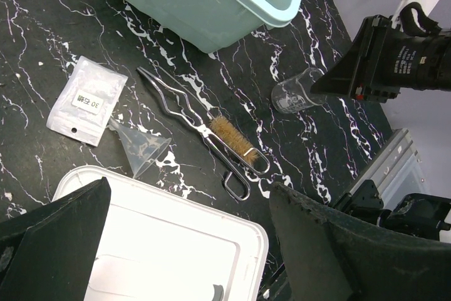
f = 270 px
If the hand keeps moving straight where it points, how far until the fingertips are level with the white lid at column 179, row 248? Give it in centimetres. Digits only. 4.6
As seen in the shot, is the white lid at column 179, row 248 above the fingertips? no
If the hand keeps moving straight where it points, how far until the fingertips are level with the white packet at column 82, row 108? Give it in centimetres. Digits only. 15.0
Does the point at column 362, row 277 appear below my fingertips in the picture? yes
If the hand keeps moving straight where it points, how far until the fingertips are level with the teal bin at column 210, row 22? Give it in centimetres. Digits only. 24.2
